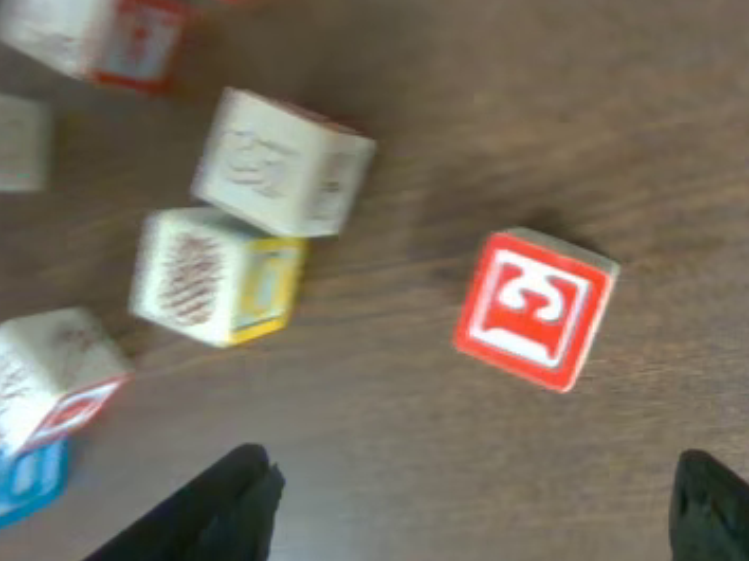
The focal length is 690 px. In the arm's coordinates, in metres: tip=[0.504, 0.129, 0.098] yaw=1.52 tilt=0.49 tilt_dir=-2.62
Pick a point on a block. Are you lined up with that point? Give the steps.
Block: at (542, 286)
Where the gripper would land: (549, 373)
Error right in the picture ≈ -0.002 m
Error up in the picture ≈ 0.021 m
Picture right, in the arm's axes = (cos(yaw), sin(yaw)) = (cos(1.52), sin(1.52)) = (0.051, 0.999)
Picture up, in the arm's axes = (-sin(yaw), cos(yaw)) = (-0.999, 0.051)
Move = error right × picture right + error up × picture up = -0.002 × (0.051, 0.999) + 0.021 × (-0.999, 0.051) = (-0.021, -0.001) m
Goal = tip + move = (0.504, 0.129) + (-0.021, -0.001) = (0.483, 0.128) m
Length of the move = √((-0.021)² + (-0.001)²) = 0.021 m
Lined up (within 0.02 m)? 0.021 ≥ 0.02, so no
